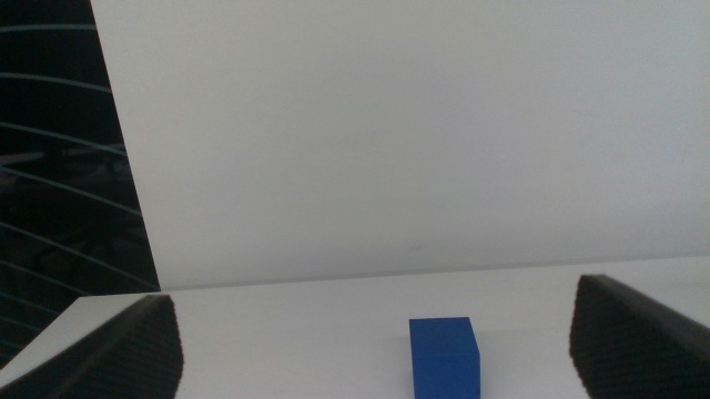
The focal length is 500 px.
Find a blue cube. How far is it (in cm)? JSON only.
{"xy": [444, 355], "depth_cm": 36.3}
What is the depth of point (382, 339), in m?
0.471
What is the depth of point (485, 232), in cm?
61.7
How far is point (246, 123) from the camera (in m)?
0.574
